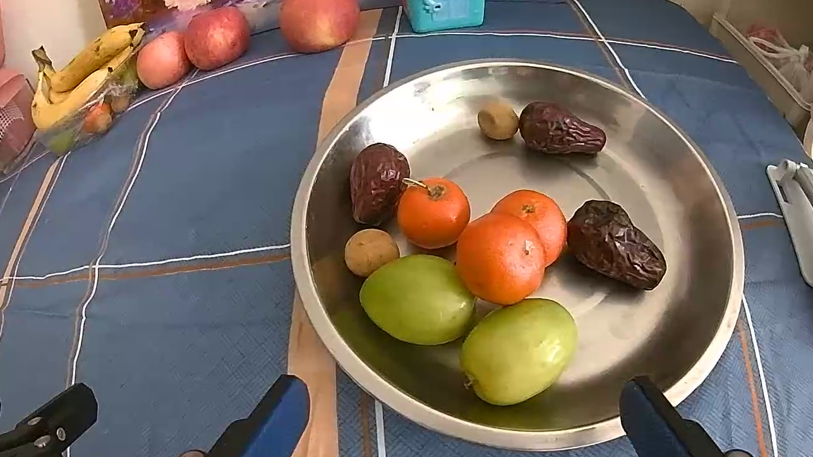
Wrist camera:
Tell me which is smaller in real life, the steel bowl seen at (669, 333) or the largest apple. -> largest apple
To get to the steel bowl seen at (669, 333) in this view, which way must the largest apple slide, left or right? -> right
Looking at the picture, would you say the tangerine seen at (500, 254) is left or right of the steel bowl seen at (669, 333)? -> left
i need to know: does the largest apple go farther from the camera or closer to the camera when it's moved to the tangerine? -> closer
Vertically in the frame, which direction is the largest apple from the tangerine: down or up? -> up
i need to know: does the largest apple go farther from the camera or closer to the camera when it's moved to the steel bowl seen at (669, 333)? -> closer
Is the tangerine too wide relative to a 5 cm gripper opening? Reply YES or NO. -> NO
